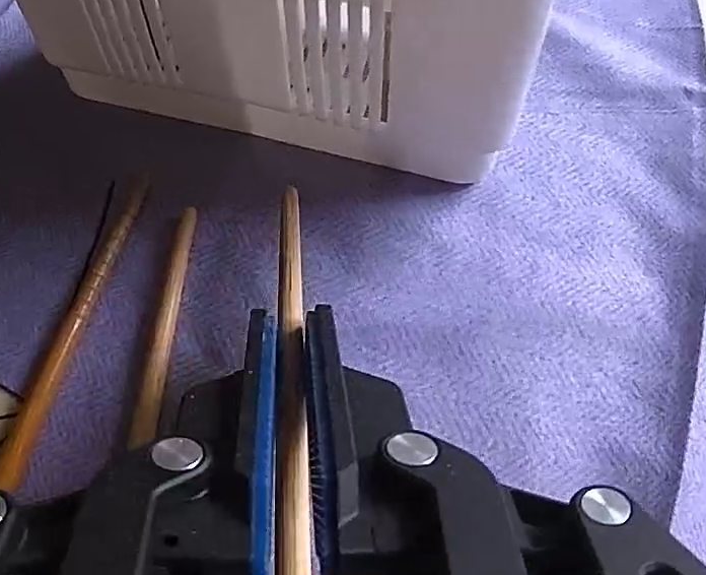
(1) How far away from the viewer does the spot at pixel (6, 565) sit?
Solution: About 6.3 cm
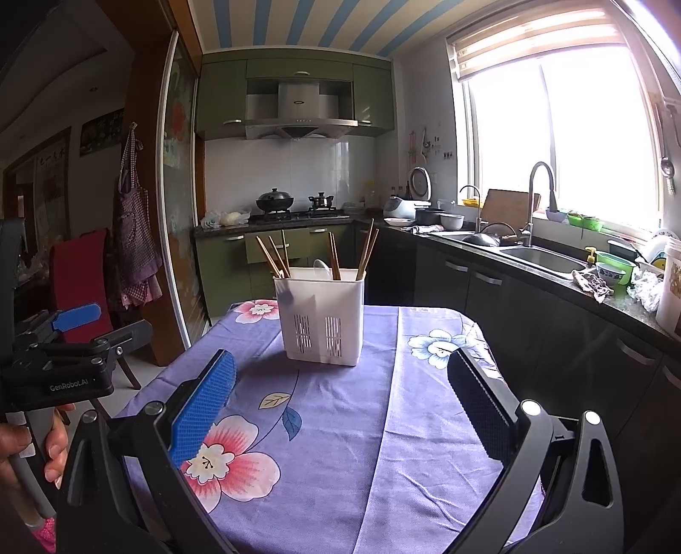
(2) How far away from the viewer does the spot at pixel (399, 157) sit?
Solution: About 216.8 cm
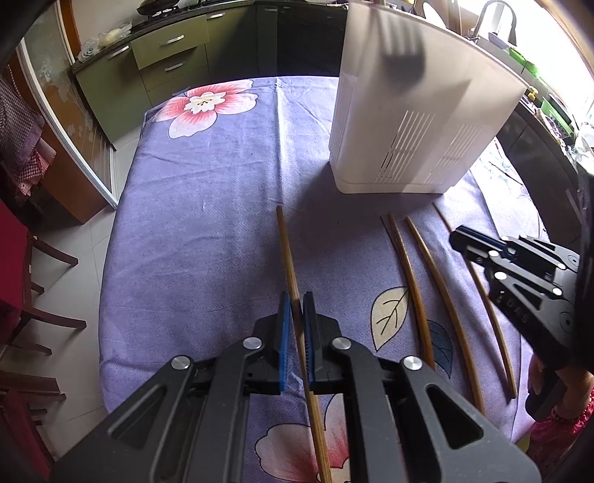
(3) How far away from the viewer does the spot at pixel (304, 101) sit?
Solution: About 27.1 cm
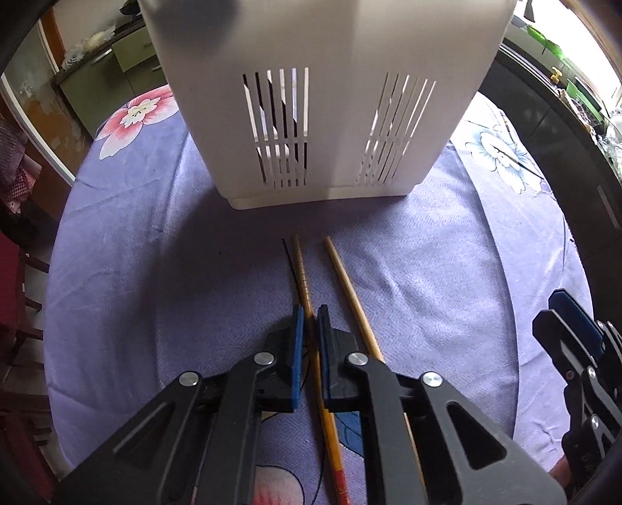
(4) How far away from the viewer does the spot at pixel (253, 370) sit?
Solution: About 7.3 cm
